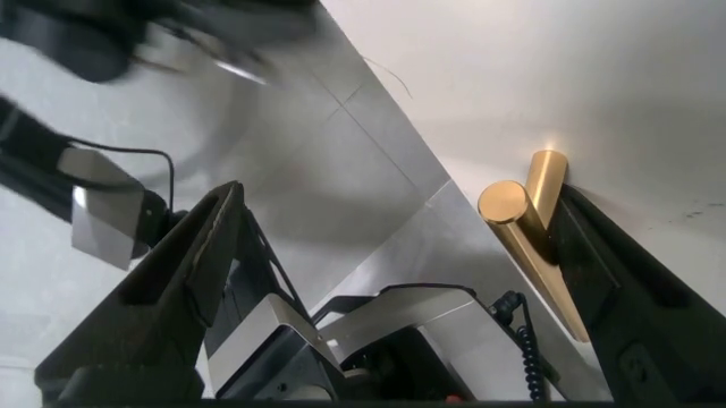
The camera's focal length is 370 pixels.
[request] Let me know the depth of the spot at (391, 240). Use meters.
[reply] About 0.989 m
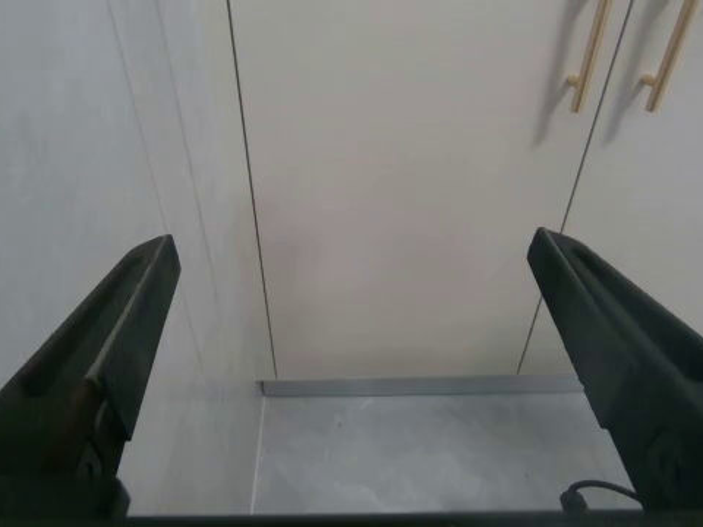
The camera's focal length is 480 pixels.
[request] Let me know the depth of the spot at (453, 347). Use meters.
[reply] About 0.695 m
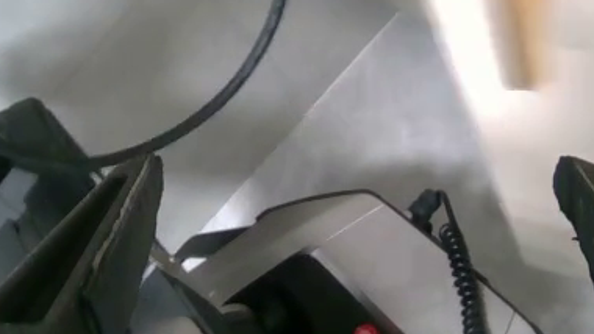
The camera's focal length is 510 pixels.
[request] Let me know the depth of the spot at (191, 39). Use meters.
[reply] About 0.746 m
